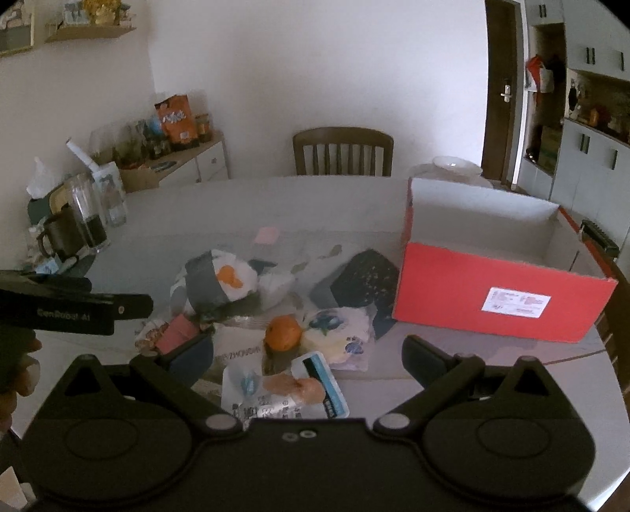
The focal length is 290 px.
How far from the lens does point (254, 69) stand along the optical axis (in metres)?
1.09

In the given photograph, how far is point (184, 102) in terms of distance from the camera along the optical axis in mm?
1024

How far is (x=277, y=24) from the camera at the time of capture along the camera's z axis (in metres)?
0.94

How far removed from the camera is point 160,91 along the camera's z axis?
3.798 ft

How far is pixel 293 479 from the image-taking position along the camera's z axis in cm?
3.9

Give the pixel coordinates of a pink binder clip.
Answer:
(176, 336)

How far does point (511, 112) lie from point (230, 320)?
333.3 centimetres

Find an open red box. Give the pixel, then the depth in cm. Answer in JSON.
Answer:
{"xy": [496, 294], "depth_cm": 26.2}

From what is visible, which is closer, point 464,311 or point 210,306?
point 464,311

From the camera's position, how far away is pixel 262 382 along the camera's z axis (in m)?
0.26

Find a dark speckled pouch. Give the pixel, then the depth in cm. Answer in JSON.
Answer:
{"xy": [360, 282], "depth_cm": 40.3}

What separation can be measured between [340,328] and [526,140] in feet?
10.49

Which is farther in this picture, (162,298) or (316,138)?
(316,138)

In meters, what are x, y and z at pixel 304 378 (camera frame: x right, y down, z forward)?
(-0.005, 0.102, 0.259)

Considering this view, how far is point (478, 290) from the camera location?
26.9 centimetres

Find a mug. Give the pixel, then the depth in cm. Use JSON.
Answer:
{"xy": [59, 236], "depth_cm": 49.7}

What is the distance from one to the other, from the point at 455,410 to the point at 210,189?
2.566 ft

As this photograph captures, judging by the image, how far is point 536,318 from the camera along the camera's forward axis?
0.26 m

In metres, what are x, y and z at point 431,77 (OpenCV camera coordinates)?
(0.538, -0.845, 1.012)

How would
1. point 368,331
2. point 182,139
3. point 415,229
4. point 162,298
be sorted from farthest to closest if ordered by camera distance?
point 182,139
point 415,229
point 162,298
point 368,331

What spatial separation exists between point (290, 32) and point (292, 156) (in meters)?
0.61
